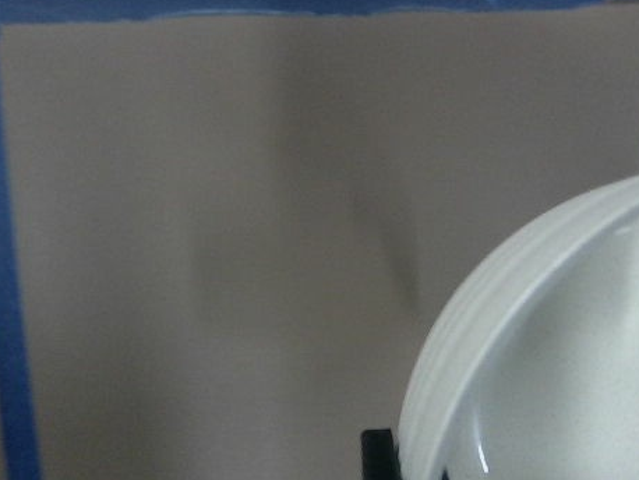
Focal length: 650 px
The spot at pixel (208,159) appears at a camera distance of 21.4 centimetres.
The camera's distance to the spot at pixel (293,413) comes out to 23.3 centimetres.
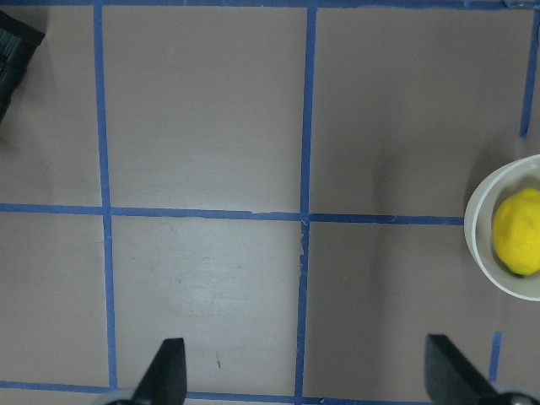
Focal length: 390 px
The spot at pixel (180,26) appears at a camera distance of 43.7 centimetres.
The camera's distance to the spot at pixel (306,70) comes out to 43.9 centimetres.
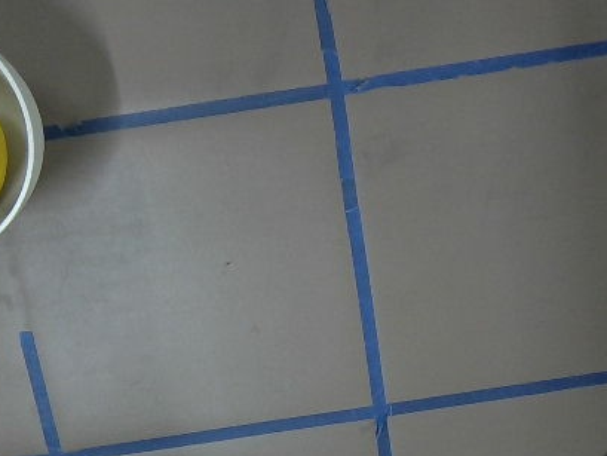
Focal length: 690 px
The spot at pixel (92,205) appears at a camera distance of 49.2 centimetres.
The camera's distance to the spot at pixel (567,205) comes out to 48.3 centimetres.
